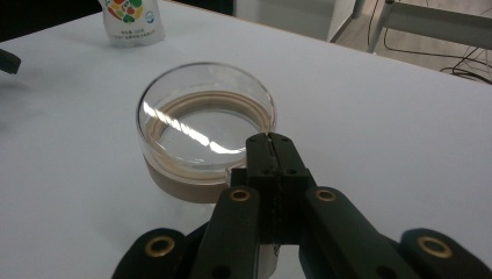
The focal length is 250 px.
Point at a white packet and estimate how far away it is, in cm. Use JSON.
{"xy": [132, 15], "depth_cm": 38.5}
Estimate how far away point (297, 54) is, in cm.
41.5
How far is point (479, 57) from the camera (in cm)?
174.6
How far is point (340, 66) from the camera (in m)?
0.389
